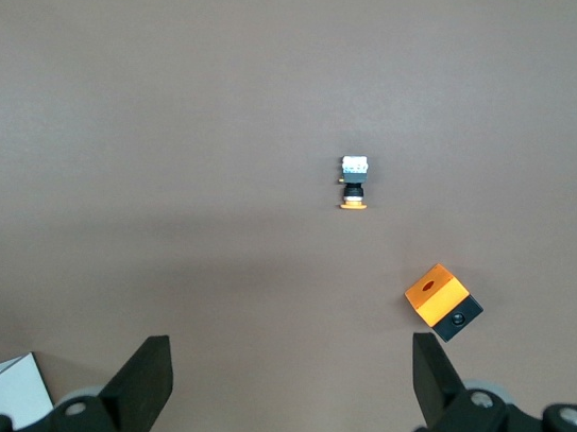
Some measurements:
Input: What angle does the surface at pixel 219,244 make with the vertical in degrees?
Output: 90°
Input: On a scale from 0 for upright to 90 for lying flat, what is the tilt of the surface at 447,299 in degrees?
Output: 83°
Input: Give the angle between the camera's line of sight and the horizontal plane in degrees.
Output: 81°
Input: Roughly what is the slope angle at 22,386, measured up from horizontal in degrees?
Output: 88°
